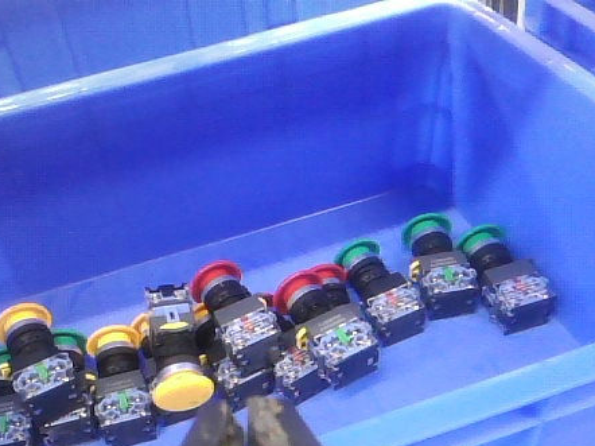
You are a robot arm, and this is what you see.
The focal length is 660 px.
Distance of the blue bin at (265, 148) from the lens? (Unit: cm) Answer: 50.8
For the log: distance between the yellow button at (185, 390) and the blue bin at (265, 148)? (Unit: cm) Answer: 20.7
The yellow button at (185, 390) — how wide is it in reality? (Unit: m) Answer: 0.038
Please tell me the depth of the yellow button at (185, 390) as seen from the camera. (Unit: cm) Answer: 40.1
